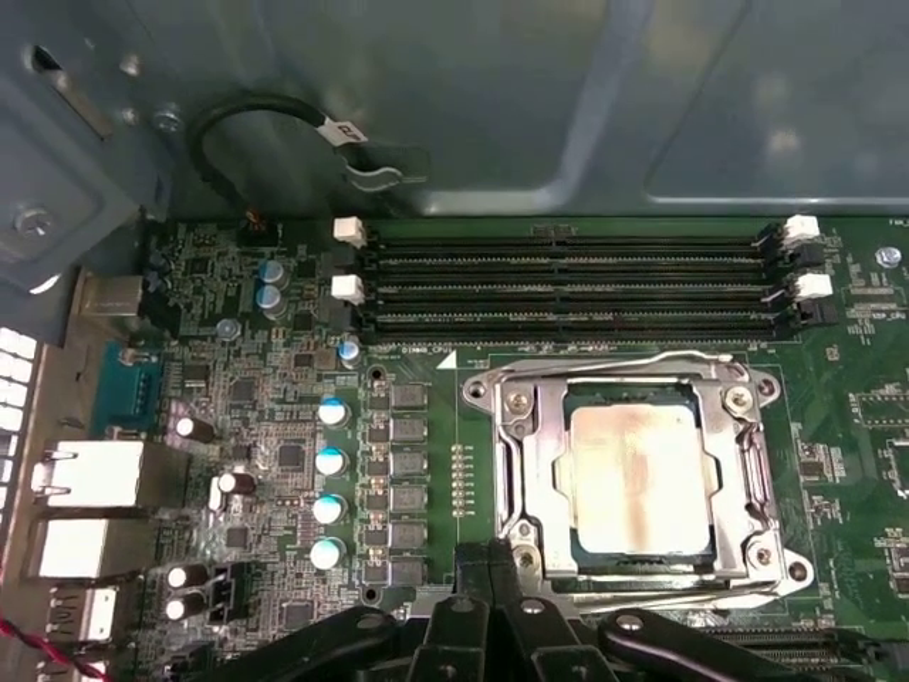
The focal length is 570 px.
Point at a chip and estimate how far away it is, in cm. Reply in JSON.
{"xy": [408, 397], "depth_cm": 17.4}
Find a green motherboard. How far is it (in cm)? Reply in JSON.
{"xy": [838, 422], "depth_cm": 17.9}
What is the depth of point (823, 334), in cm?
18.8
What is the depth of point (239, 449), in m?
0.174
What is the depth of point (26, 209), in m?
0.119
